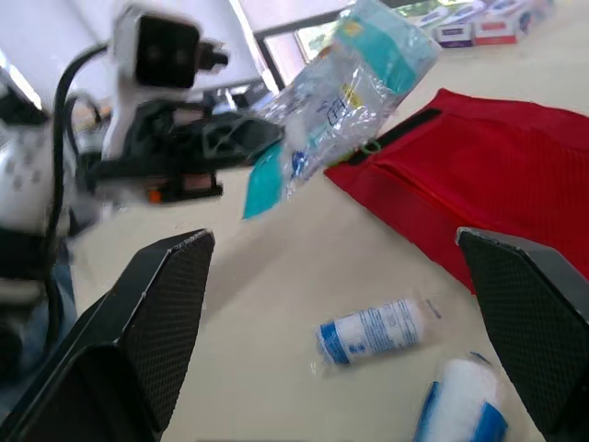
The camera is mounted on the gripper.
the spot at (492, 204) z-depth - 26.0 cm
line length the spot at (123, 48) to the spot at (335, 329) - 21.1 cm
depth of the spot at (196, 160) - 19.9 cm
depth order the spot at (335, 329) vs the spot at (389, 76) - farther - the spot at (335, 329)
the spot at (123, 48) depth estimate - 20.8 cm
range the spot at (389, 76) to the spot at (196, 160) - 11.0 cm
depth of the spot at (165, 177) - 20.3 cm
